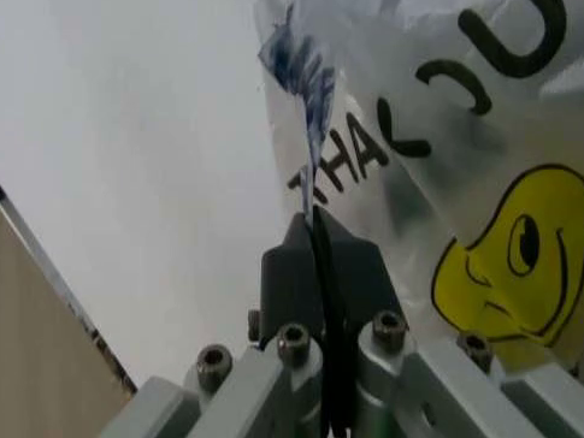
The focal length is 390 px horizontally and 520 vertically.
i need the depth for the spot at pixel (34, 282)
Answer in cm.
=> 190.3
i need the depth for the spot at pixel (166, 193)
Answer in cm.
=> 45.3
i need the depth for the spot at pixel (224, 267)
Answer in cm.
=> 44.6
